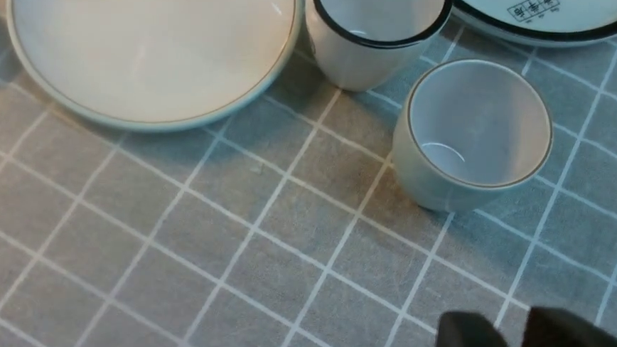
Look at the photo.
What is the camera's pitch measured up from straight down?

21°

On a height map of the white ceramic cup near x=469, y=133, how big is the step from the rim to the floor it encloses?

7.1 cm

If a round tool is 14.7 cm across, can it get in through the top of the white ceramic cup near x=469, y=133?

nope

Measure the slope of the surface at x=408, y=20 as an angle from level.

53°

